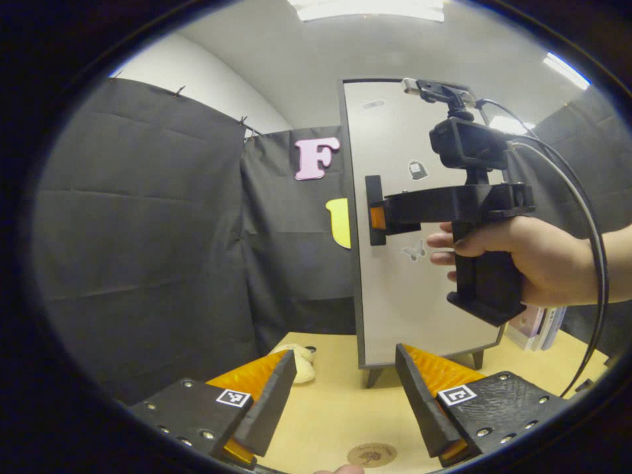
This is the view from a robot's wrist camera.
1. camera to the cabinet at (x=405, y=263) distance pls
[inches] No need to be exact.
15 inches
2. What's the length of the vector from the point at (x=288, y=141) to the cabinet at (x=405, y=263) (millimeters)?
1180 millimeters
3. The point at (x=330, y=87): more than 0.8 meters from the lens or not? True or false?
True
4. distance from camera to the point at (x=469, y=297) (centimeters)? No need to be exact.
15 centimeters
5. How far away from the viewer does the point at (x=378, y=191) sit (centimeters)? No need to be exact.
37 centimeters
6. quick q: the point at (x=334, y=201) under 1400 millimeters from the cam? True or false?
True
